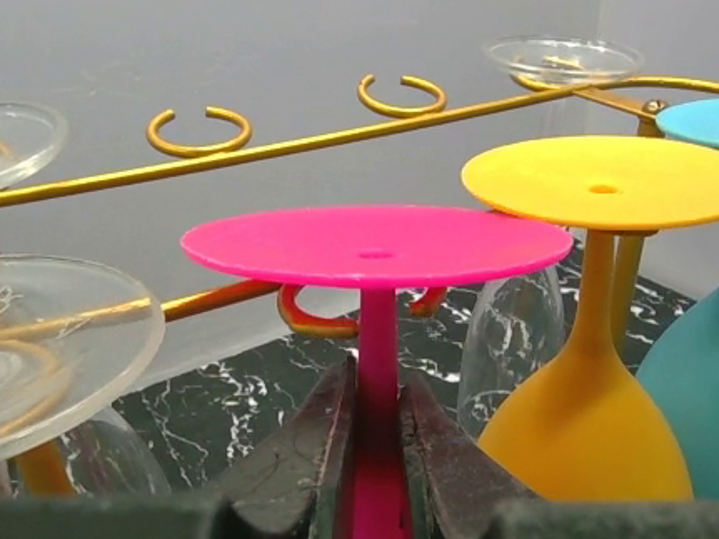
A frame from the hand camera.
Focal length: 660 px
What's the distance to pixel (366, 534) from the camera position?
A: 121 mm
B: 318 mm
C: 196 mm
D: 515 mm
A
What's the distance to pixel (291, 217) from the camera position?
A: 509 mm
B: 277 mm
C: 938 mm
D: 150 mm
D
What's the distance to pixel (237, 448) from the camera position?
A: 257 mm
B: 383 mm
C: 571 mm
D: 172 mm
C
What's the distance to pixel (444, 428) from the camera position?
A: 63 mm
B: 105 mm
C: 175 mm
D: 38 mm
B
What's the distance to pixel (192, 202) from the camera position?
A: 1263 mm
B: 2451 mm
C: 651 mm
C
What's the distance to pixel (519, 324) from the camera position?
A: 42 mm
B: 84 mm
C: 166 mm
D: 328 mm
D
